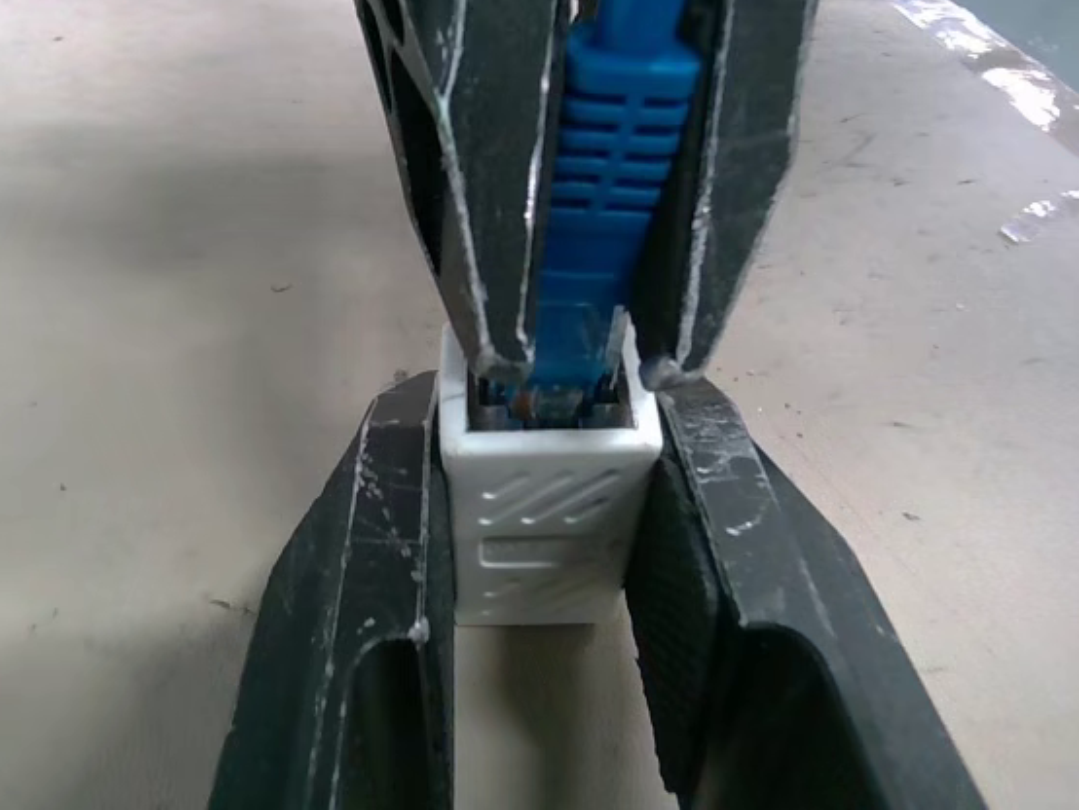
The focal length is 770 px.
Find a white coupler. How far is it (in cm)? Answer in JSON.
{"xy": [548, 497], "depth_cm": 7.6}
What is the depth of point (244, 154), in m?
0.15
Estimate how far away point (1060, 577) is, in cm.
9.6
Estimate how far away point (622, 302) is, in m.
0.07
